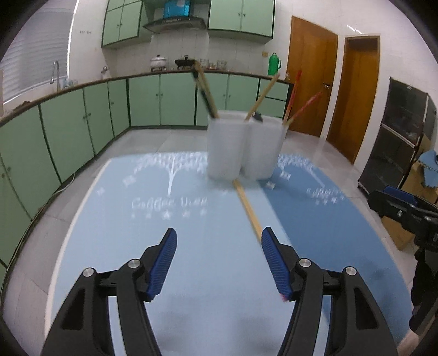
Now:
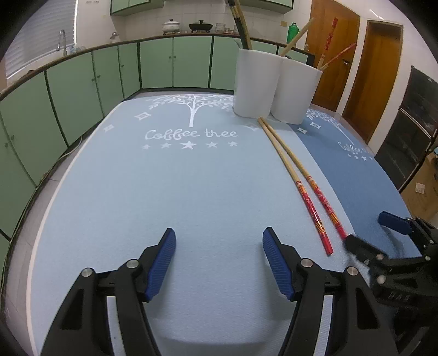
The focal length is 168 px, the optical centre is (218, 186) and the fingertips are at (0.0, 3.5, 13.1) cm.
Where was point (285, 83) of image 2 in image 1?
[252, 145]
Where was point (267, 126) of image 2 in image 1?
[237, 186]
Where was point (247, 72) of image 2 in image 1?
[216, 141]
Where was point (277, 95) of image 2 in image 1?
[246, 156]
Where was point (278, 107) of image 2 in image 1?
[248, 166]
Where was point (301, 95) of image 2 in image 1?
[268, 154]
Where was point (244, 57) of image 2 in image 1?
[213, 127]
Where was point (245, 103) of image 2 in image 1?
[216, 167]
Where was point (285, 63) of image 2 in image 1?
[250, 128]
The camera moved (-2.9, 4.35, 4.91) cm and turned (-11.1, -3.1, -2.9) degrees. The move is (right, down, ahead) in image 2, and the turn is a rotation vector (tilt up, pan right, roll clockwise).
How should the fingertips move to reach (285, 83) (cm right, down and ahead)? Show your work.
Match in image 1: (252, 145)
Lens distortion: too large to triangulate
Depth by eye ≈ 22.5 cm
Right of the camera ≈ 11.1 cm
Down from the camera ≈ -17.1 cm
Offset = (right, down, depth) - fingertips = (11.1, -17.1, 22.5) - (0.0, 3.5, 13.1) = (11.1, -20.6, 9.4) cm
Would closing now pinch that exact spot? no
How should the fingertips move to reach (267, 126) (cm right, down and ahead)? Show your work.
Match in image 1: (237, 186)
Lens distortion: too large to triangulate
Depth by eye ≈ 25.2 cm
Right of the camera ≈ 7.8 cm
Down from the camera ≈ -9.7 cm
Offset = (right, down, depth) - fingertips = (7.8, -9.7, 25.2) - (0.0, 3.5, 13.1) = (7.8, -13.2, 12.1) cm
Would closing now pinch that exact spot? no
